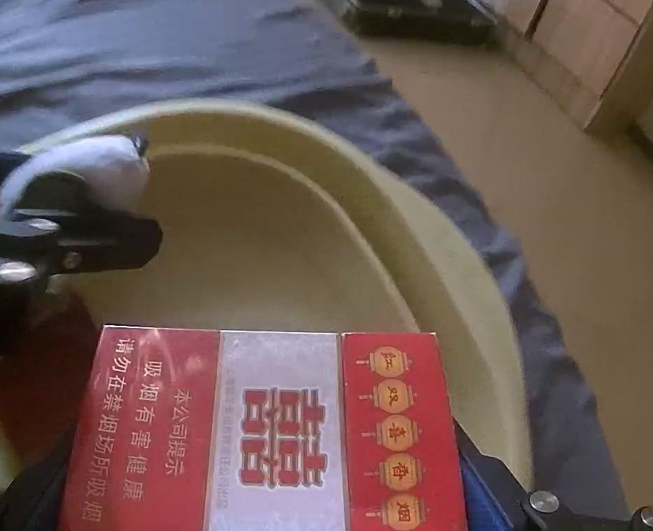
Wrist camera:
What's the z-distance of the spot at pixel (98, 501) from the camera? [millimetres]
70 mm.

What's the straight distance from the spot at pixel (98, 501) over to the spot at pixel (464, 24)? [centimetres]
162.8 cm.

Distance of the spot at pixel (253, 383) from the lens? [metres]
0.094 m.

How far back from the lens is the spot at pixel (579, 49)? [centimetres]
115.7 cm.

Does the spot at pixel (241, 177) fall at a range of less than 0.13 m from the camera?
No.

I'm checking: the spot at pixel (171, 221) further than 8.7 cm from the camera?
Yes.

